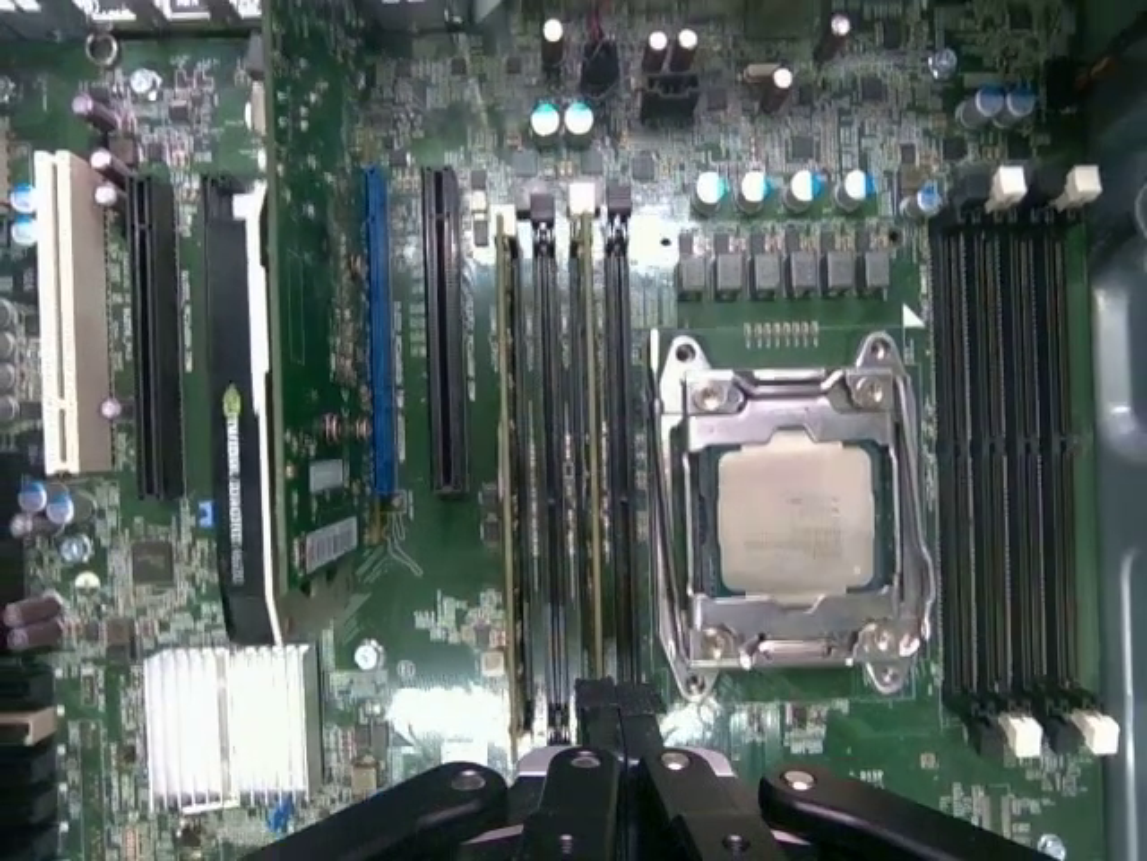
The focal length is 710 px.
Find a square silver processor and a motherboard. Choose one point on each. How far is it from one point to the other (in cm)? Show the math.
Square silver processor: pixel (794, 564), depth ≈ 19.7 cm
Motherboard: pixel (479, 357), depth ≈ 20.3 cm
Gap in the image plane ≈ 10.5 cm
Depth gap = 20.3 − 19.7 = 0.6 cm
Distance = √(gap in the image plane² + depth gap²) = √(10.5² + 0.6²) = 10.5 cm
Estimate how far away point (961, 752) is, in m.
0.204
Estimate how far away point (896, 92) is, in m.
0.204
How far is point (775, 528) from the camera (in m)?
0.197
